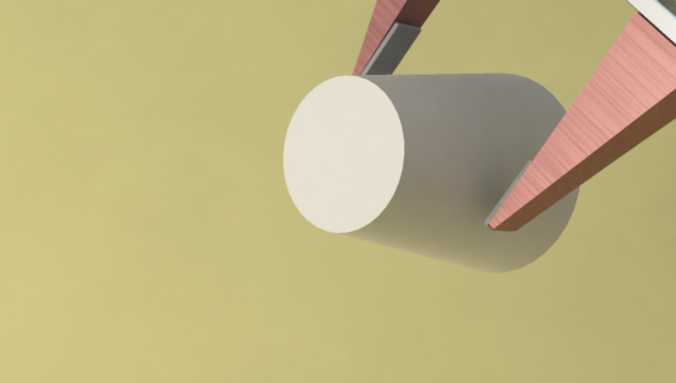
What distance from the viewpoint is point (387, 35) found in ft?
1.761

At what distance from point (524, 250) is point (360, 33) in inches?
9.57

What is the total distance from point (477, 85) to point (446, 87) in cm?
1.6

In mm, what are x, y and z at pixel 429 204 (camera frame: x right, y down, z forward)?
(27, 4, 499)

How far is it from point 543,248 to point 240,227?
201 millimetres

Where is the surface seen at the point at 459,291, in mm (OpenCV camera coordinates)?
(51, 42, 692)

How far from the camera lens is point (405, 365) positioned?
677 millimetres

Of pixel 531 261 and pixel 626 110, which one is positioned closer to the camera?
pixel 626 110

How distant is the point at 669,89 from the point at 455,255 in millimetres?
100

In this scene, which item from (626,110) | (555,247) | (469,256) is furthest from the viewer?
(555,247)

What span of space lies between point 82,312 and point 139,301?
0.080ft

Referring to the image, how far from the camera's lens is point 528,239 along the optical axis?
0.537m

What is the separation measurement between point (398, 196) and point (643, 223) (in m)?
0.241

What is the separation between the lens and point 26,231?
720 millimetres

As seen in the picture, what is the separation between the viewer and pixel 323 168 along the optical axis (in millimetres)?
506

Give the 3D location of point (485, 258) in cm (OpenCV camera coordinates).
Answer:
(4.8, 2.2, 53.9)

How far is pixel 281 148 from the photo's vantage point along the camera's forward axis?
733 mm

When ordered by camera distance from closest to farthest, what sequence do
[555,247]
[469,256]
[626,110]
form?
[626,110] → [469,256] → [555,247]

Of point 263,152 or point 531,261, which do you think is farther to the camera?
point 263,152

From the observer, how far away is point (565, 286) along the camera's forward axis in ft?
2.264

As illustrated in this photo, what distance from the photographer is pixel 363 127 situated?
496 mm

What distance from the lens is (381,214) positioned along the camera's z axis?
491 mm
